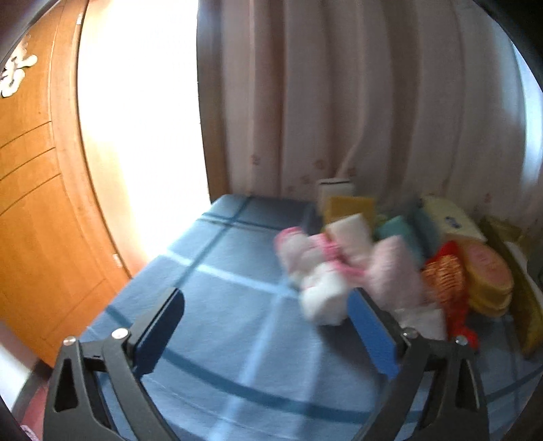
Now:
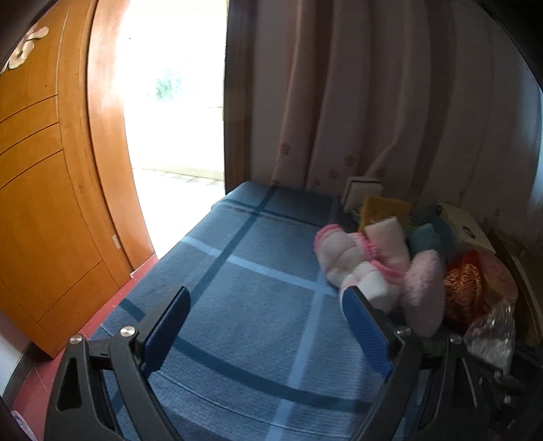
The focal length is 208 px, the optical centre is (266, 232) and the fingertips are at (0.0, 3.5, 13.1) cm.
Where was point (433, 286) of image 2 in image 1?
[397, 282]
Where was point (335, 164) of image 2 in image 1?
[306, 169]
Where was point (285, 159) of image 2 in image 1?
[257, 170]
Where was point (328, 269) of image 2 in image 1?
[290, 272]
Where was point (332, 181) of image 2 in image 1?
[305, 186]
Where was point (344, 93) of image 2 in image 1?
[303, 97]
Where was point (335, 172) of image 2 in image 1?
[306, 177]
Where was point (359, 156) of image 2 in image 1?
[329, 158]
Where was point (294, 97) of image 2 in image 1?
[255, 109]
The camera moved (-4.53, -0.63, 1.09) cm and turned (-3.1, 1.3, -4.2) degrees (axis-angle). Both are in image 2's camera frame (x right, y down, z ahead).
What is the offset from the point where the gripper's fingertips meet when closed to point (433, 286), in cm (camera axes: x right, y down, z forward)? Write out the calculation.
Same point in image 1: (397, 282)
Lens distortion: too large to triangulate
Depth ≈ 12.8 cm
Right of the camera ≈ 13.9 cm
Down from the camera ≈ 4.5 cm
Offset = (right, down, depth) - fingertips = (13.9, 4.5, 12.8) - (0.0, 3.5, 13.1) = (13.9, 1.0, -0.3) cm
Would closing now pinch that exact spot? no
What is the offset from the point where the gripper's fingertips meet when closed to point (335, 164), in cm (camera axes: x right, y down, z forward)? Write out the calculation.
Same point in image 1: (306, 169)
Lens distortion: too large to triangulate
Depth ≈ 30.5 cm
Right of the camera ≈ 11.0 cm
Down from the camera ≈ -10.8 cm
Offset = (right, down, depth) - fingertips = (11.0, -10.8, 30.5) - (0.0, 3.5, 13.1) = (11.0, -14.3, 17.4) cm
Would closing now pinch that exact spot? no
